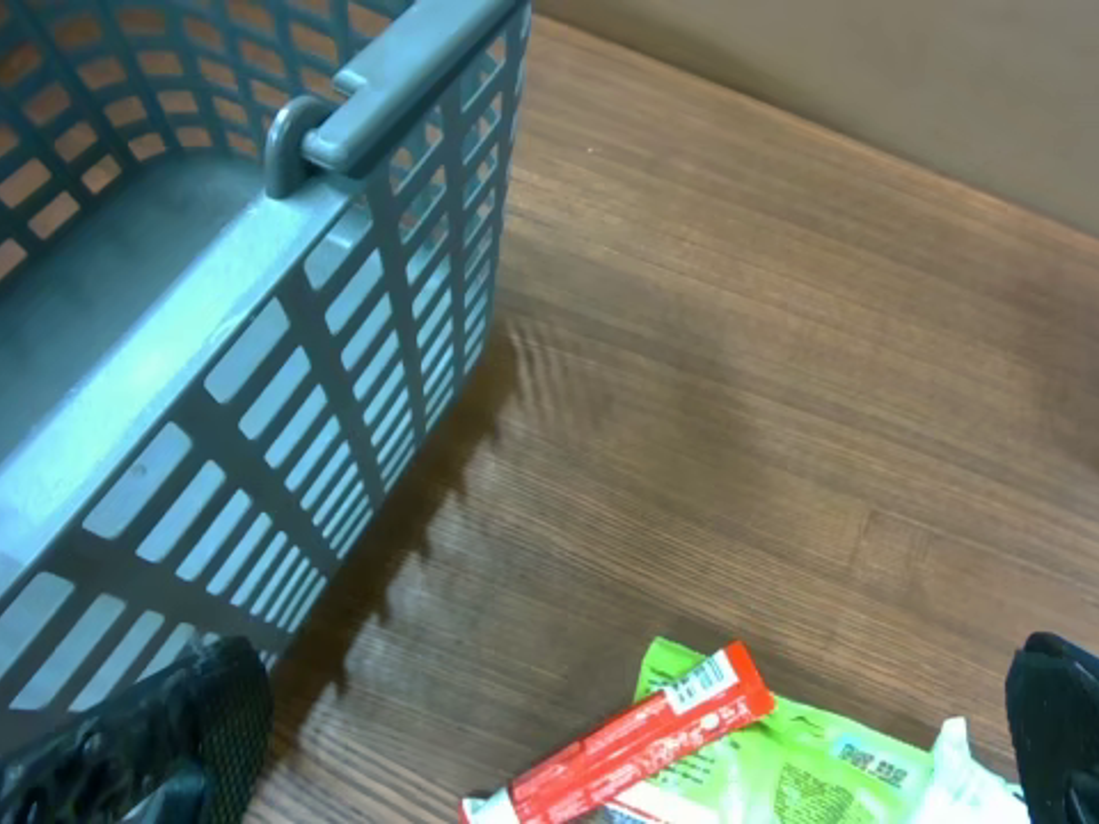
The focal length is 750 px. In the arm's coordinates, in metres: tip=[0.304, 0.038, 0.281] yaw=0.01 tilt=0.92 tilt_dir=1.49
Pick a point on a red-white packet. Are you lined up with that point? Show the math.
Red-white packet: pixel (715, 701)
Where the gripper would land, going straight down: (562, 751)
Gap right in the image ≈ 0.067 m
Gap up in the image ≈ 0.021 m
Image right, in the arm's axes = (cos(yaw), sin(yaw)) = (cos(0.01), sin(0.01)) = (1.000, 0.010)
Image up, in the arm's axes = (-sin(yaw), cos(yaw)) = (-0.010, 1.000)
Move = gap right · image right + gap up · image up = 0.067 · (1.000, 0.010) + 0.021 · (-0.010, 1.000) = (0.067, 0.022) m
Goal = tip + move = (0.304, 0.038) + (0.067, 0.022) = (0.371, 0.060) m
Distance to move = √(0.067² + 0.022²) = 0.071 m
Lined up (within 0.02 m)? 0.071 ≥ 0.02, so no
